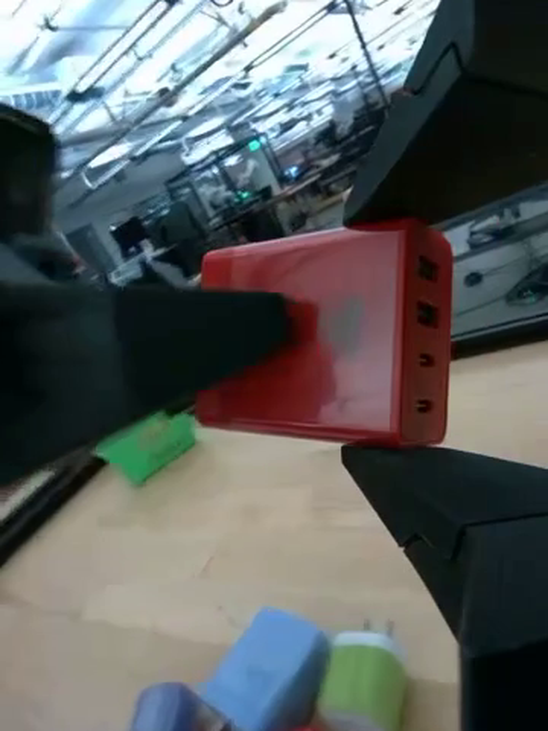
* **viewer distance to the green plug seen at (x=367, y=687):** 193 mm
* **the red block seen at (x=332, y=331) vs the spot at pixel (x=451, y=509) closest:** the spot at pixel (x=451, y=509)
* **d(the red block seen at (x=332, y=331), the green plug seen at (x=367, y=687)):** 170 mm
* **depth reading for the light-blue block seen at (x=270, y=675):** 220 mm
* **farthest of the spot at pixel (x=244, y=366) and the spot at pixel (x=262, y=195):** the spot at pixel (x=262, y=195)
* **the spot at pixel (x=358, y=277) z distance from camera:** 95 mm
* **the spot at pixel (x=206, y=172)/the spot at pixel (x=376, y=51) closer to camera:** the spot at pixel (x=376, y=51)
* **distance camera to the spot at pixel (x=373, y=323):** 93 mm
